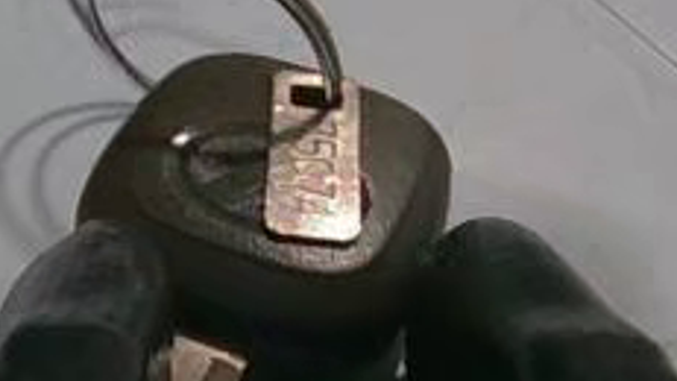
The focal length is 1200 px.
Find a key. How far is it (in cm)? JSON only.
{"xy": [291, 212], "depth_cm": 11.1}
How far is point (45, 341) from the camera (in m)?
0.087
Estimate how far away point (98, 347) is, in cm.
8.7
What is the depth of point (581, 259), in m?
0.114
